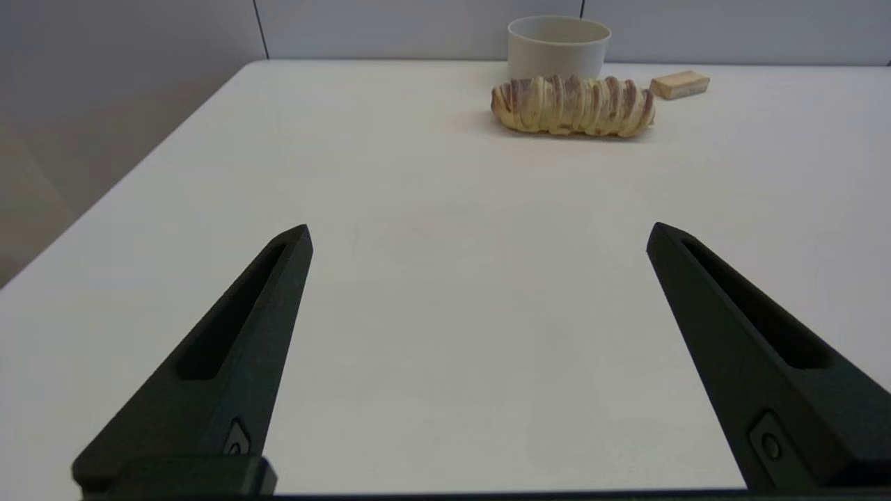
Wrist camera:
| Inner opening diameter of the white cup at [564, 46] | 10 cm |
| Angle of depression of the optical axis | 41° |
